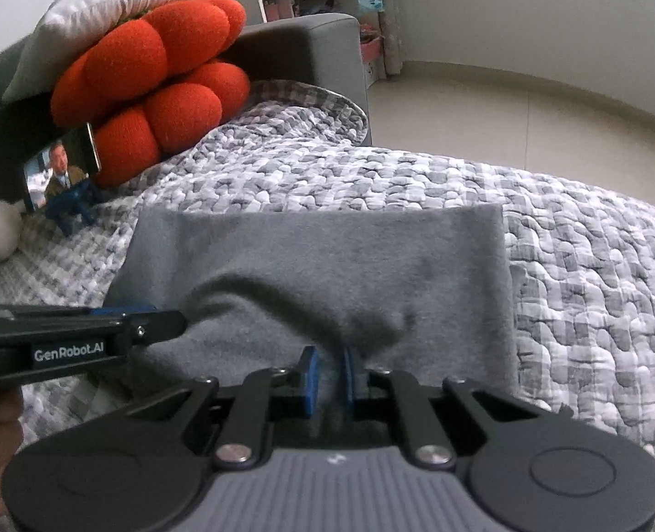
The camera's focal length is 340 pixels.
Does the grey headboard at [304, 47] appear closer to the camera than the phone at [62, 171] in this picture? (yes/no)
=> No.
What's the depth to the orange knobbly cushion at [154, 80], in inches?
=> The orange knobbly cushion at [154, 80] sits about 16.1 in away.
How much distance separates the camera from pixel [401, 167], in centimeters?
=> The camera is 32.7 cm from pixel [401, 167].
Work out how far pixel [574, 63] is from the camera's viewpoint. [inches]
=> I'd say 49.5 in.
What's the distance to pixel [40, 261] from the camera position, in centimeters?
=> It's 37.6 cm away.
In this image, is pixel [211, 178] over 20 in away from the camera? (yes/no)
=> No.
